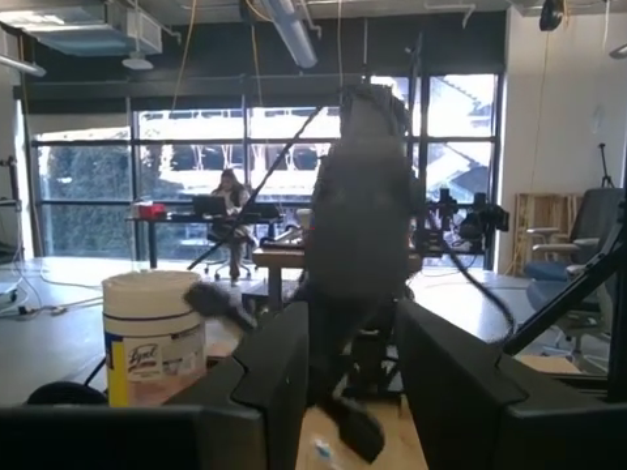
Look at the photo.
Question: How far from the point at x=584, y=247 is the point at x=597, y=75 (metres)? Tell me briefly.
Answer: roughly 2.56 meters

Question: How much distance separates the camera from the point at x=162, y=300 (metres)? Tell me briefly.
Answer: I'd estimate 0.43 meters.

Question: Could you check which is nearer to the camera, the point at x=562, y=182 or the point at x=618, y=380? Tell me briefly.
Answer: The point at x=618, y=380, I think.

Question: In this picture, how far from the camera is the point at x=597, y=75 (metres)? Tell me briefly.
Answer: I'd say 4.08 meters.

